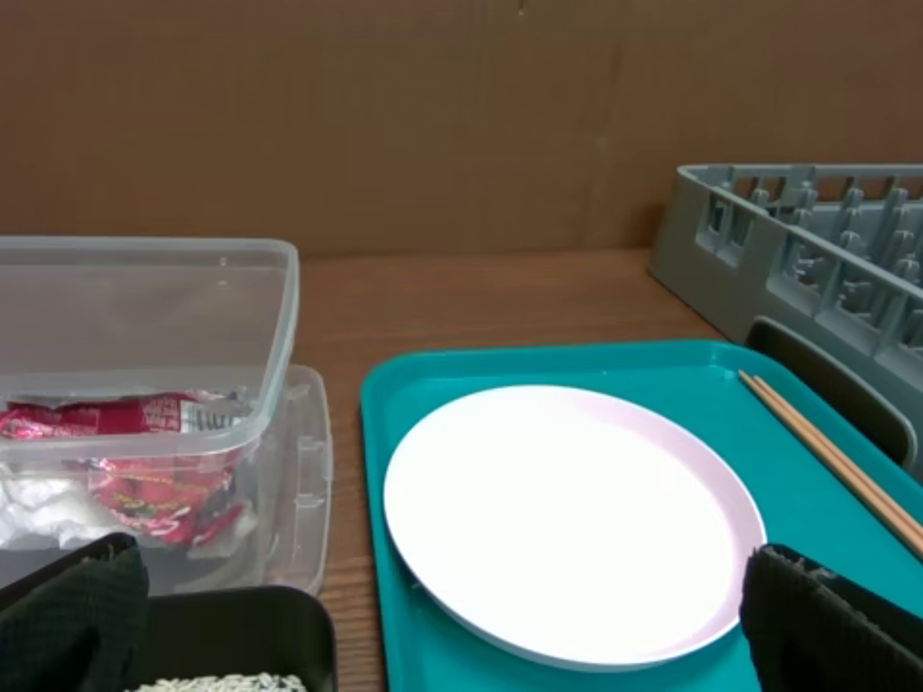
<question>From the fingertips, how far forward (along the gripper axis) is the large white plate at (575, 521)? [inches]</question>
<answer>7.0</answer>
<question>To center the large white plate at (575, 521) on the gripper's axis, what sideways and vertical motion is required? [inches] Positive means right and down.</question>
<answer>2.6, 5.9</answer>
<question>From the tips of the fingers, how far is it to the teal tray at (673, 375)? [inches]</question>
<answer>15.5</answer>
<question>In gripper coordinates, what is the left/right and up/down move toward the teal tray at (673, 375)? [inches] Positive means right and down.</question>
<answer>6.4, 5.7</answer>
